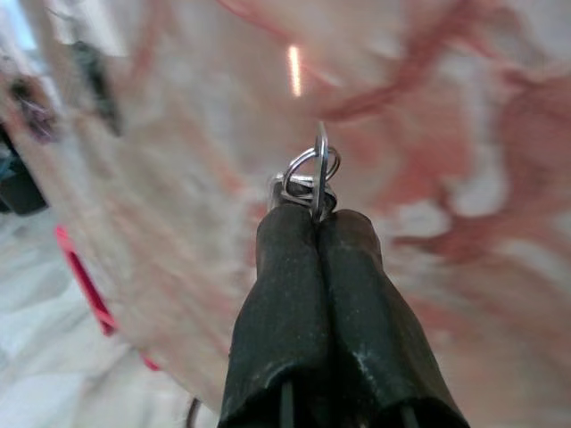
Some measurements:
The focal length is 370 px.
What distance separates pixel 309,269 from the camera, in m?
0.066 m
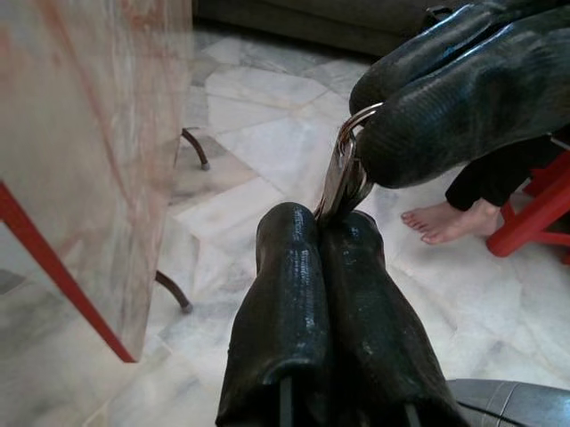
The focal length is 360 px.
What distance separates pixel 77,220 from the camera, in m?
0.299 m
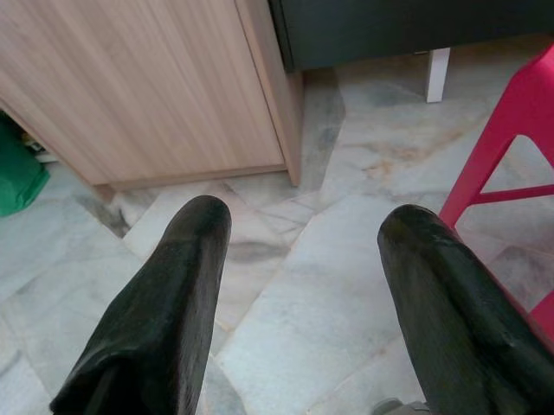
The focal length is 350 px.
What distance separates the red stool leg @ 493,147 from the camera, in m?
0.437 m
